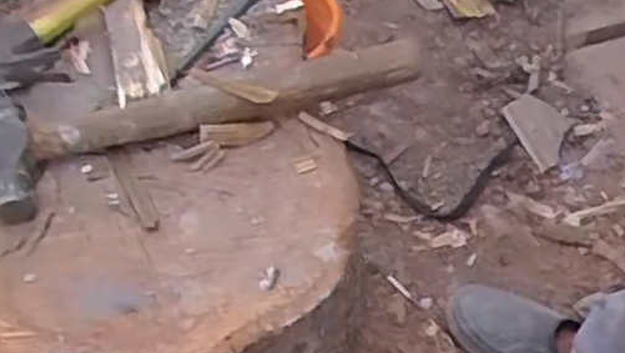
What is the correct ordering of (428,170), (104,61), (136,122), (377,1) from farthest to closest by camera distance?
(377,1) > (428,170) > (104,61) > (136,122)

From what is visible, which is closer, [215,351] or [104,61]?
[215,351]

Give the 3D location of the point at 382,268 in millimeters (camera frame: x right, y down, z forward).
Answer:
(98, 129, 1162)

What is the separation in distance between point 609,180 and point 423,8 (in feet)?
1.464

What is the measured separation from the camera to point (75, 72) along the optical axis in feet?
2.089

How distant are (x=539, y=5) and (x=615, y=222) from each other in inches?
19.35

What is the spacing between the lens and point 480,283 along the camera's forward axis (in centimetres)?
111.9

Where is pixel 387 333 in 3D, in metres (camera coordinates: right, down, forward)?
(0.101, 0.211, 1.114)

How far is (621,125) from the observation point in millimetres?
1354

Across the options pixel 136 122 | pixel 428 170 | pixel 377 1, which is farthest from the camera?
pixel 377 1

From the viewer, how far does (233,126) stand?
61.5 centimetres

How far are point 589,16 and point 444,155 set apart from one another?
0.469 metres

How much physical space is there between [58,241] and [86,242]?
0.019 metres

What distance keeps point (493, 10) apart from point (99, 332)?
1.178 metres

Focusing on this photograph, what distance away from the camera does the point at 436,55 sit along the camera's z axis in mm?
1411

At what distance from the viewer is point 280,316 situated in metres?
0.544

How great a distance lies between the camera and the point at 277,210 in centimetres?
58.8

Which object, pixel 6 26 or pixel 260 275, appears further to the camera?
pixel 6 26

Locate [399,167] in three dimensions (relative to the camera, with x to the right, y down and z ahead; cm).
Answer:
(13.3, -1.3, 126.6)

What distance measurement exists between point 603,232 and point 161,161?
84.3 cm

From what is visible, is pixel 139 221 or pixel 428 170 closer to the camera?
pixel 139 221

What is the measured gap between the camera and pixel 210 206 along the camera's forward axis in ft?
1.919

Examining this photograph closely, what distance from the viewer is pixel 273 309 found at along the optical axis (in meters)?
0.545
